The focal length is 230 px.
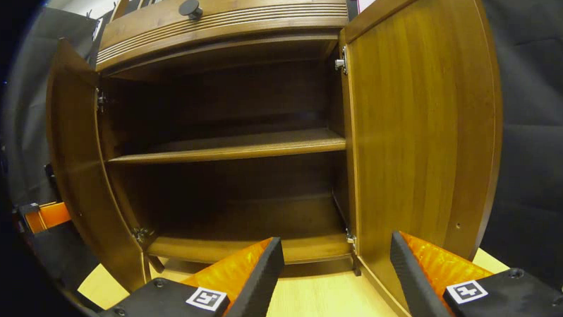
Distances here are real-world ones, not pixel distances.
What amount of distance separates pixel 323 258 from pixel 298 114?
497 mm

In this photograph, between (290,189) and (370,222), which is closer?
(370,222)

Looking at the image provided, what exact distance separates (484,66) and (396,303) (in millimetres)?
399

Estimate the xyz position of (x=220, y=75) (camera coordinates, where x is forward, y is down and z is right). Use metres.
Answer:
(0.698, -0.308, -0.220)

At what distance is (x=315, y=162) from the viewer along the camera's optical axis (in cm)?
78.9

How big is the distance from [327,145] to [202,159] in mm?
237

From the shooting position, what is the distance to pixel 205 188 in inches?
33.38

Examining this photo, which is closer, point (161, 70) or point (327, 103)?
point (161, 70)

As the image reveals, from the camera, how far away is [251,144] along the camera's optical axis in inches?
18.91

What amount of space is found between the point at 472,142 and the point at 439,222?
0.312 ft

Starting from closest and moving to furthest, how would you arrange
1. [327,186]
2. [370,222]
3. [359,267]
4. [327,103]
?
[370,222], [359,267], [327,103], [327,186]

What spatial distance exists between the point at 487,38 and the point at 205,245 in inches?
27.20

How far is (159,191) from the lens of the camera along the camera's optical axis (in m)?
0.663

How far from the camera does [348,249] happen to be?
48.2 cm

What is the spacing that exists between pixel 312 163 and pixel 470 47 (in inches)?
27.87

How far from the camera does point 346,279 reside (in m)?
0.494

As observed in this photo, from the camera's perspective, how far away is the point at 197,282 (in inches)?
3.68

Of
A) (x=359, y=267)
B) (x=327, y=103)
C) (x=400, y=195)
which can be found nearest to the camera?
(x=400, y=195)

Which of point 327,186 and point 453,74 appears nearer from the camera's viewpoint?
point 453,74

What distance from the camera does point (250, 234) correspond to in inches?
23.73

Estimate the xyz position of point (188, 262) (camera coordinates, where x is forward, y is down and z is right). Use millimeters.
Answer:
(611, 380, -321)

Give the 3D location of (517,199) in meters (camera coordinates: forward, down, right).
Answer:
(0.498, 0.223, 0.908)

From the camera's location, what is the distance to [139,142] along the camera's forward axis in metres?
0.565
